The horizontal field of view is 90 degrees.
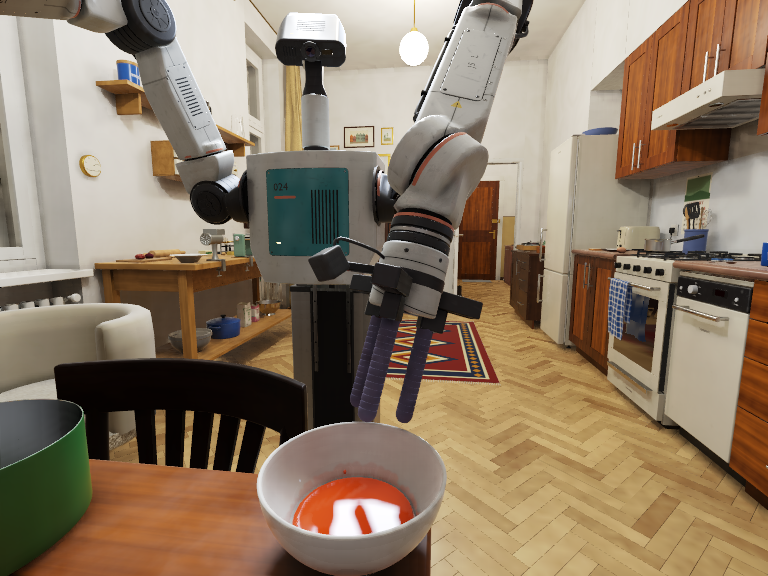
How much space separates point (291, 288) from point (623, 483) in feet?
5.190

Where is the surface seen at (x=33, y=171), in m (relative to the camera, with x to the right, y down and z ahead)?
(-1.882, -0.625, 2.057)

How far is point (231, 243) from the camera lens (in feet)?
12.032

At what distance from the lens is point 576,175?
3.262 m

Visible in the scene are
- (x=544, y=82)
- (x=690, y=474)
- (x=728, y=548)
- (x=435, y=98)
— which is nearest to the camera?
(x=435, y=98)

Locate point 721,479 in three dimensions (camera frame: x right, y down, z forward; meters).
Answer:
(1.429, 0.811, 1.623)

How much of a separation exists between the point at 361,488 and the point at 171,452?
0.466 m

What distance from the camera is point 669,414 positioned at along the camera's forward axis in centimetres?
194.3

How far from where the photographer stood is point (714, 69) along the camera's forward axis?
80.85 inches

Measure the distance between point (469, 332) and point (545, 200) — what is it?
2395 mm

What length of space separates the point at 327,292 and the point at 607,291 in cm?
234.3

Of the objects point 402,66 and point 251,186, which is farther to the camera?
point 402,66

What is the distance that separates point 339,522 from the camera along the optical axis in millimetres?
308

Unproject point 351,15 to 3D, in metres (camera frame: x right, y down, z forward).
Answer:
(-0.355, -2.974, 4.181)

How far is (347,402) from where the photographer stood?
44.16 inches

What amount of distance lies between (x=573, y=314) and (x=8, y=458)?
353.6cm

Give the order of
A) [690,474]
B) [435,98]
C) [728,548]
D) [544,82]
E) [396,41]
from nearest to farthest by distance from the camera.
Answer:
1. [435,98]
2. [728,548]
3. [690,474]
4. [396,41]
5. [544,82]

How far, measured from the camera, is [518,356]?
3255 millimetres

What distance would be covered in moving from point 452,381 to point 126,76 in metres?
2.779

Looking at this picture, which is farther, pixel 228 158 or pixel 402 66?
pixel 402 66

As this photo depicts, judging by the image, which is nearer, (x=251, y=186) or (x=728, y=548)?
(x=251, y=186)

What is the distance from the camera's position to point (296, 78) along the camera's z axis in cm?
472.5

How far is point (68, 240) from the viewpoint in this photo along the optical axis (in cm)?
209.4
